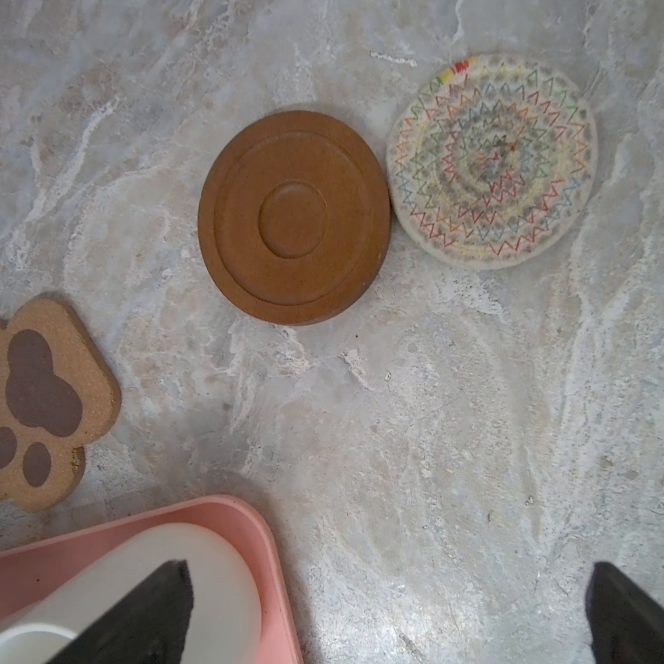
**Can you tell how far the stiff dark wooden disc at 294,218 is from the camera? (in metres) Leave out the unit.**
0.229

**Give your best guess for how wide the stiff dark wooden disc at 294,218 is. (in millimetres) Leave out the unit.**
108

